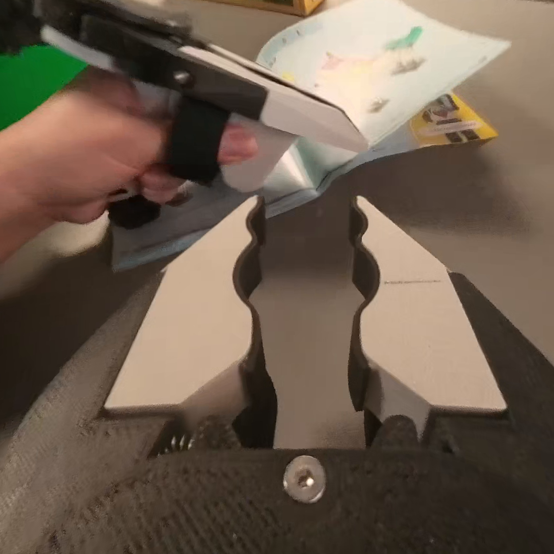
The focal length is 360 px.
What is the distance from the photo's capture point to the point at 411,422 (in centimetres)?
6.2

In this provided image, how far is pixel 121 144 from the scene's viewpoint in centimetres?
16.6

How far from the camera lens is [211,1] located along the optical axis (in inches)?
14.52

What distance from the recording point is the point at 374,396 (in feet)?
0.244

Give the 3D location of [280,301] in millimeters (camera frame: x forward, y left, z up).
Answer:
(184, -3, -11)

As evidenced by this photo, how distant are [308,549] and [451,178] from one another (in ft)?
0.657

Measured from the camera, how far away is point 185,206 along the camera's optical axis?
0.227 m

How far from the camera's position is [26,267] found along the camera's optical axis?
232 millimetres

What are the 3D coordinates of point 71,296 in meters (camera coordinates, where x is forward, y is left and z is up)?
(0.215, 0.113, -0.008)

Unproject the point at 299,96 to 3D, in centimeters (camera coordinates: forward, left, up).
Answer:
(15.8, -1.1, 8.6)

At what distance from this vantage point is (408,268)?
0.093 metres

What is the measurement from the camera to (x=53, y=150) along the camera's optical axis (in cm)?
16.6

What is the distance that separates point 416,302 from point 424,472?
39 mm

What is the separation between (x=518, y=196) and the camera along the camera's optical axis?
18.1 cm
